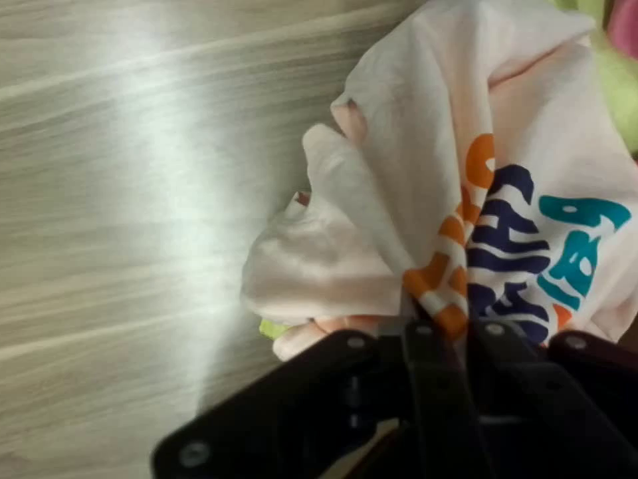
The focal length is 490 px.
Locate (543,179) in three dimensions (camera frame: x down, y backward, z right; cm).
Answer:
(-2.2, -17.2, 8.1)

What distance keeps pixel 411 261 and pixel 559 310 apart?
0.199 ft

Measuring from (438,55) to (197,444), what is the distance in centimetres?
14.5

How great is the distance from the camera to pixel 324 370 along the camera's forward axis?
0.11 m

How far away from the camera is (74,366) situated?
14.68 inches

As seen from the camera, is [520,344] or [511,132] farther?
[511,132]

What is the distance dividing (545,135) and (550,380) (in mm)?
106

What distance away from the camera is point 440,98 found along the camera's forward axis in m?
0.17

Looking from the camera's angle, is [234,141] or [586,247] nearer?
[586,247]

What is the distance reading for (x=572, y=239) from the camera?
0.17 metres

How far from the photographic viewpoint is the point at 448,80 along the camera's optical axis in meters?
0.17

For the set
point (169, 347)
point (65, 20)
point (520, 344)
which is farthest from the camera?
point (169, 347)

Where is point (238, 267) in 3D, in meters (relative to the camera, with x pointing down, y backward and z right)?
(0.021, -0.358, -0.058)

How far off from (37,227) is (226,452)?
32.0 cm

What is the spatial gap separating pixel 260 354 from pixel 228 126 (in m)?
0.17

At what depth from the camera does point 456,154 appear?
0.535 ft

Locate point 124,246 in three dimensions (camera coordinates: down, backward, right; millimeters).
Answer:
(5, -352, -137)

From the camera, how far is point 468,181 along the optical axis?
163 millimetres

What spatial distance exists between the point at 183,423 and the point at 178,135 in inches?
8.71

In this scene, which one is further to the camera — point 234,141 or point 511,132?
point 234,141

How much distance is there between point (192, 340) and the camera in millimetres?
371

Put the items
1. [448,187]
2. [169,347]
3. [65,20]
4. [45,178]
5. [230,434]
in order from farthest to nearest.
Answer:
1. [169,347]
2. [45,178]
3. [65,20]
4. [448,187]
5. [230,434]

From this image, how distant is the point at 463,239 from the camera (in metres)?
0.16
